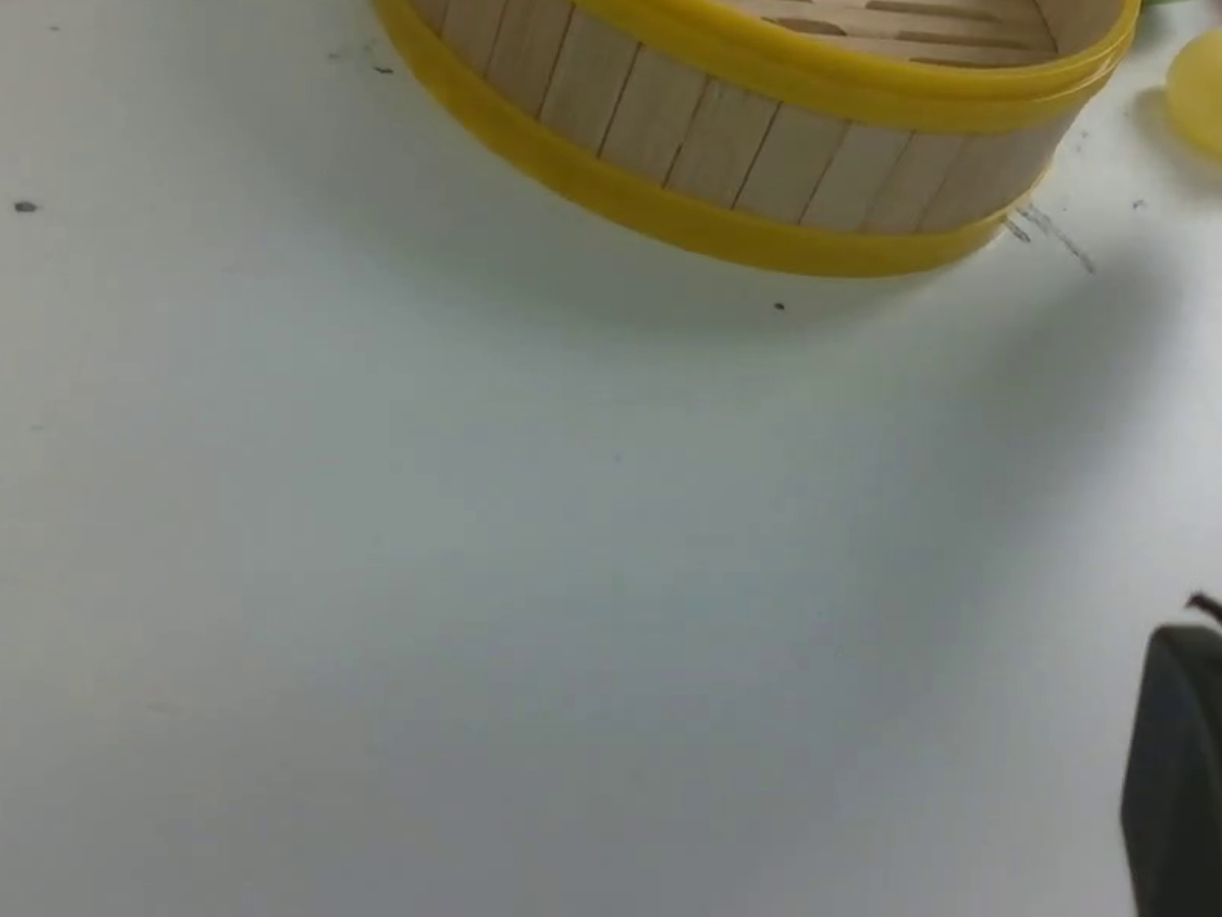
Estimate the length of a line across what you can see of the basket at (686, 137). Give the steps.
True span ≈ 21.0 cm
Edge pixels: (390, 42), (1131, 42)
Apparent span = 1131 - 390 = 741 px
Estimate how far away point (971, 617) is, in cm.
32.0
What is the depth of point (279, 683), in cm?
25.2
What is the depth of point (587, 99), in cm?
35.2
